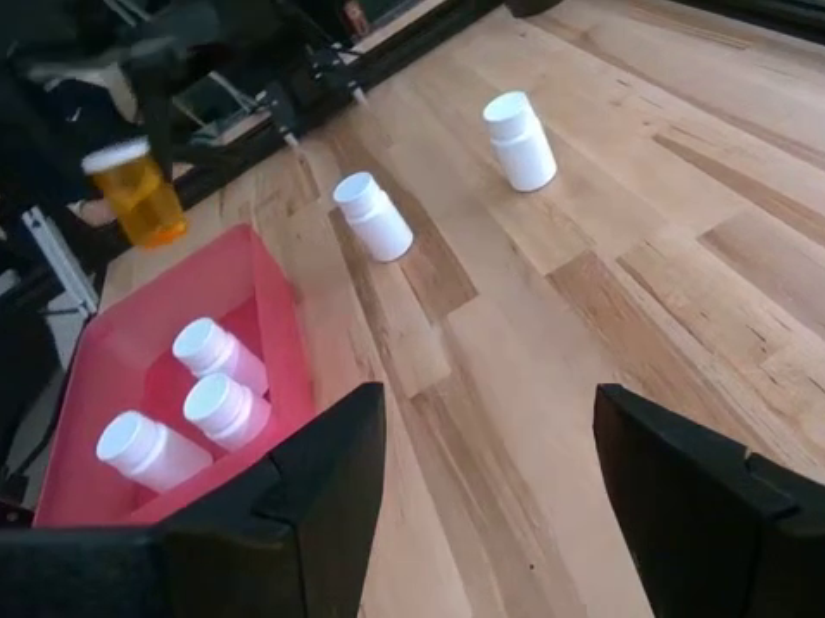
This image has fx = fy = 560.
The longest side of the white bottle at (371,214) is approximately 78 mm.
To grasp the white bottle at (371,214), the gripper must open about 36 mm.
The white-capped bottle at (225,409) is at a depth of 351 mm.
The z-distance from the camera to the white bottle at (371,214) is 450 mm.
